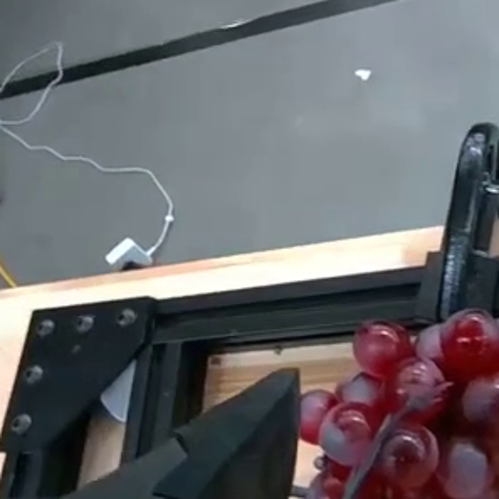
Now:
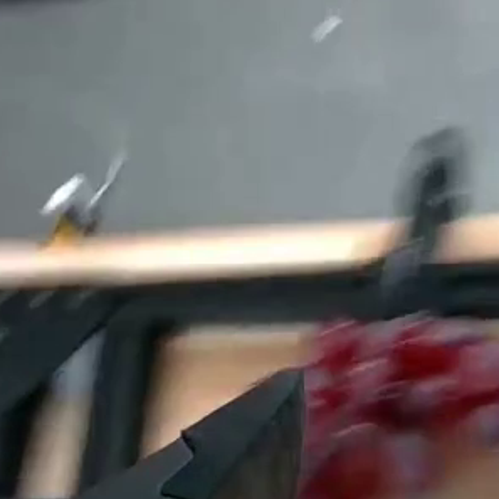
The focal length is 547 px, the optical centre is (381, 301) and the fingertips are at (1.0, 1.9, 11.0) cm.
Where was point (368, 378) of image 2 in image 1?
[415, 383]
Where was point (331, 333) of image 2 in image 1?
[373, 338]
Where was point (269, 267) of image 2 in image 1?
[312, 280]
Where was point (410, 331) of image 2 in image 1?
[458, 331]
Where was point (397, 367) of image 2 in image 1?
[446, 370]
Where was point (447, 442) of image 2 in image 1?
out of view
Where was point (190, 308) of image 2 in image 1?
[234, 327]
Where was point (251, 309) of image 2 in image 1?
[296, 324]
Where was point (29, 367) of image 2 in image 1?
[73, 396]
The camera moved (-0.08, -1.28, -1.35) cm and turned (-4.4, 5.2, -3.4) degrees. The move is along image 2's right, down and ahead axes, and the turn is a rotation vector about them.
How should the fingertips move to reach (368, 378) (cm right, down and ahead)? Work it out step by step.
Same point in image 1: (415, 383)
Lens distortion: small
Corrected for the turn = (415, 383) rotated by (4.4, -5.2, 3.4) degrees = (362, 341)
Disparity in y = 341 − 378 = -37 px
Pixels from centre = 341 − 301 = 40 px
Depth = (focal length × move down − pixels from centre × move ahead) ÷ disparity = (547 × (-1.28) − 40 × (-1.35)) ÷ (-37) = (-700.16 − (-54)) ÷ (-37) = -646.16 ÷ (-37) = 17.5 cm
Right of the camera = (x − centre x) × depth ÷ focal length = (368 − 381) × 17.5 ÷ 547 = -0.4 cm
Down from the camera = (y − centre y) × depth ÷ focal length = (378 − 301) × 17.5 ÷ 547 = 2.5 cm
Offset = (right, down, depth) − fingertips = (-0.4, 2.5, 17.5) − (1.0, 1.9, 11.0) = (-1.4, 0.6, 6.5) cm
If I closed now, would that point be between the fingertips? no
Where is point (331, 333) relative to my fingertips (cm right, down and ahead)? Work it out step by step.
Same point in image 1: (373, 338)
Lens distortion: small
Corrected for the turn = (373, 338) rotated by (4.4, -5.2, 3.4) degrees = (322, 294)
Disparity in y = 294 − 333 = -39 px
Pixels from centre = 294 − 301 = -7 px
Depth = (focal length × move down − pixels from centre × move ahead) ÷ disparity = (547 × (-1.28) − (-7) × (-1.35)) ÷ (-39) = (-700.16 − 9.45) ÷ (-39) = -709.61 ÷ (-39) = 18.2 cm
Right of the camera = (x − centre x) × depth ÷ focal length = (331 − 381) × 18.2 ÷ 547 = -1.7 cm
Down from the camera = (y − centre y) × depth ÷ focal length = (333 − 301) × 18.2 ÷ 547 = 1.1 cm
Offset = (right, down, depth) − fingertips = (-1.7, 1.1, 18.2) − (1.0, 1.9, 11.0) = (-2.7, -0.8, 7.2) cm
If I closed now, would that point be between the fingertips? no
